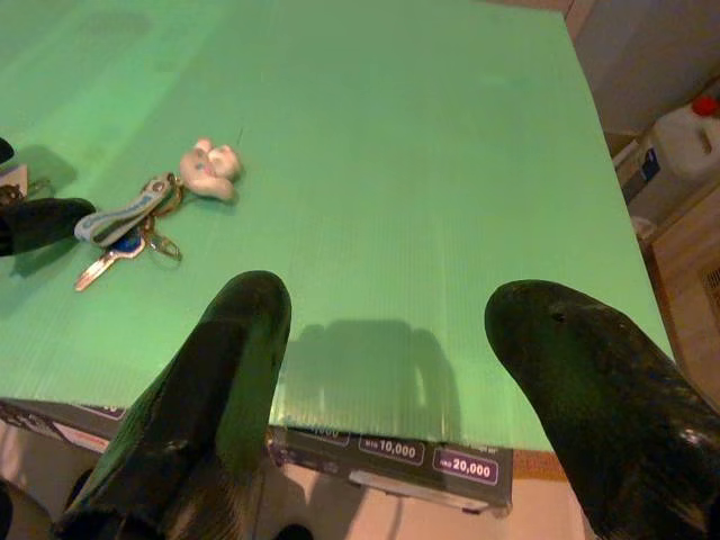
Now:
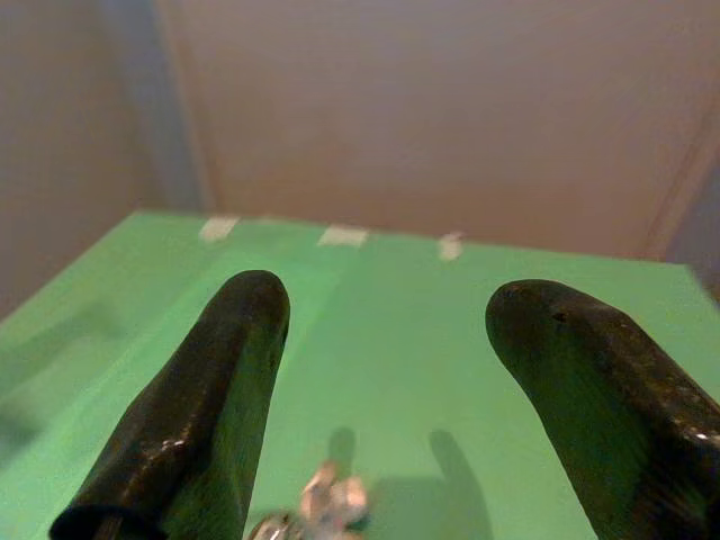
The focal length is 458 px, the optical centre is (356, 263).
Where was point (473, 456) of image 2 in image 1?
[335, 140]
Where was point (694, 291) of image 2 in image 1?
[558, 35]
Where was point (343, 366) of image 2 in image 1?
[229, 79]
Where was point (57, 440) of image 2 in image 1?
out of view
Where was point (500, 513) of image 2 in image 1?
[349, 173]
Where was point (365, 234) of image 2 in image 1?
out of view
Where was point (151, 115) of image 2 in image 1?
out of view
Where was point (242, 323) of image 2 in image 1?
on the gripper
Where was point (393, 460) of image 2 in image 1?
[267, 141]
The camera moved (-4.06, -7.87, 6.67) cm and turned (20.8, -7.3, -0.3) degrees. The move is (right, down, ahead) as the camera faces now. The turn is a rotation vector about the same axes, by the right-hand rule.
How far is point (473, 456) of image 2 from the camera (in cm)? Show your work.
In image 1: (335, 140)
Lens distortion: small
Corrected for the turn = (335, 140) rotated by (-20.8, 7.3, 0.3) degrees = (394, 309)
Disparity in y = 309 − 456 = -147 px
Pixels from centre = 309 − 263 = 46 px
Depth = (focal length × move down − pixels from centre × move ahead) / disparity = (458 × (-7.87) − 46 × 6.67) / (-147) = (-3604.46 − 306.82) / (-147) = -3911.28 / (-147) = 26.6 cm
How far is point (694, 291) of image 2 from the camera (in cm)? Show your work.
In image 1: (558, 35)
Lens distortion: small
Corrected for the turn = (558, 35) rotated by (-20.8, 7.3, 0.3) degrees = (607, 211)
Disparity in x = 607 − 694 = -87 px
Pixels from centre = 607 − 356 = 251 px
Depth = (focal length × move right − pixels from centre × move ahead) / disparity = (458 × (-4.06) − 251 × 6.67) / (-87) = (-1859.48 − 1674.17) / (-87) = -3533.65 / (-87) = 40.6 cm
